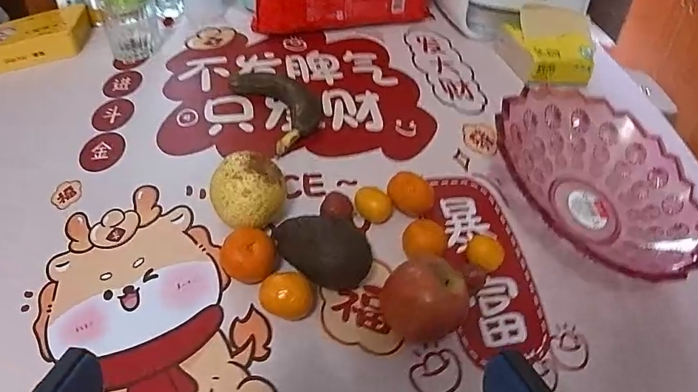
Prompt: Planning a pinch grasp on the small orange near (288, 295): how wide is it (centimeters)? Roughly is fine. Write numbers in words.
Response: Four centimetres

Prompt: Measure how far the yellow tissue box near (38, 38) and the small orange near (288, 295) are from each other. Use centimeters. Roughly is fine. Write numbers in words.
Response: Fifty-seven centimetres

